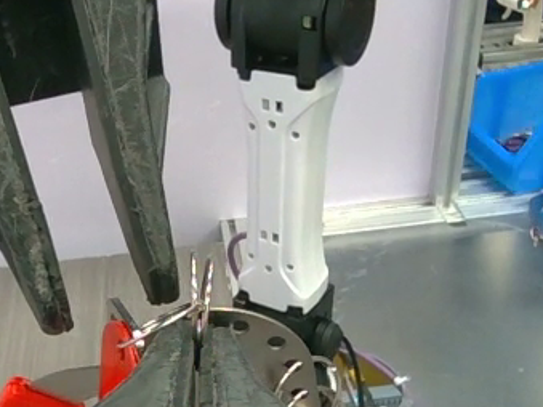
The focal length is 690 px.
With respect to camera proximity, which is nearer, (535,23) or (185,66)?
(185,66)

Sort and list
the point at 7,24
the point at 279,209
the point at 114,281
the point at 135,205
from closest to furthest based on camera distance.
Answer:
1. the point at 135,205
2. the point at 7,24
3. the point at 279,209
4. the point at 114,281

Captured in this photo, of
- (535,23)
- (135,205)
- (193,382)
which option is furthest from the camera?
(535,23)

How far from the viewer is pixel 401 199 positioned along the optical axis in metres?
0.942

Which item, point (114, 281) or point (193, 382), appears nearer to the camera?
point (193, 382)

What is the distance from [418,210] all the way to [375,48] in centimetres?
22.6

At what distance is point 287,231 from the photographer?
0.529 m

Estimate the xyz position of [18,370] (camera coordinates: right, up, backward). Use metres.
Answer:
(-0.271, -0.178, -0.707)

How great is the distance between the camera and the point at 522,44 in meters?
1.317

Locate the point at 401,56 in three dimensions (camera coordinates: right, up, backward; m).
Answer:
(0.148, 0.168, -0.833)

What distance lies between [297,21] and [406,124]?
1.496ft

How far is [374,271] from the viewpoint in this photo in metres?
0.831

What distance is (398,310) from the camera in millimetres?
772

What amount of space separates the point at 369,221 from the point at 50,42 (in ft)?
2.485

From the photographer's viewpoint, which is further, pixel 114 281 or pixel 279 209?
pixel 114 281

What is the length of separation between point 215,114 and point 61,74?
65.1 centimetres

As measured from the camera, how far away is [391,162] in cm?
91.0

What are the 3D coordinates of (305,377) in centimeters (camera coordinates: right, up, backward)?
(2.6, -13.9, -54.8)

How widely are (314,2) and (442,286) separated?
0.454 m

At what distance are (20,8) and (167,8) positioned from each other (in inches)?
24.11

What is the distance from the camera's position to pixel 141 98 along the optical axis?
134 mm

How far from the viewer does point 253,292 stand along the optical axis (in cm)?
56.7

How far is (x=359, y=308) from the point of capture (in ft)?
2.550
